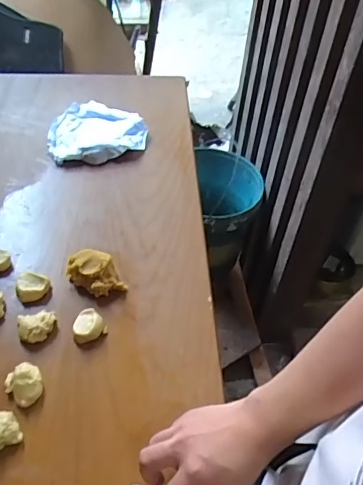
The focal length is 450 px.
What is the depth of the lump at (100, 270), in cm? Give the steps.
Endpoints: (69, 258), (127, 290)
Physical size ≈ 9.6 cm
Size in the image = √((127 − 69)² + (290 − 258)²) = 66 px
Depth = focal length × physical size ÷ size in the image = 450 × 9.6 ÷ 66 = 65.5 cm
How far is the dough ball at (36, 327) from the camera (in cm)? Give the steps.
Endpoints: (17, 326), (56, 326)
Physical size ≈ 5.2 cm
Size in the image = 56 − 17 = 39 px
Depth = focal length × physical size ÷ size in the image = 450 × 5.2 ÷ 39 = 60.0 cm
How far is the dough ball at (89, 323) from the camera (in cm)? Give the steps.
Endpoints: (88, 308), (88, 342)
Physical size ≈ 4.6 cm
Size in the image = 342 − 308 = 34 px
Depth = focal length × physical size ÷ size in the image = 450 × 4.6 ÷ 34 = 60.9 cm
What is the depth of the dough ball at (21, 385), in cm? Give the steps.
Endpoints: (7, 394), (37, 366)
Physical size ≈ 5.0 cm
Size in the image = √((37 − 7)² + (394 − 366)²) = 41 px
Depth = focal length × physical size ÷ size in the image = 450 × 5.0 ÷ 41 = 54.9 cm
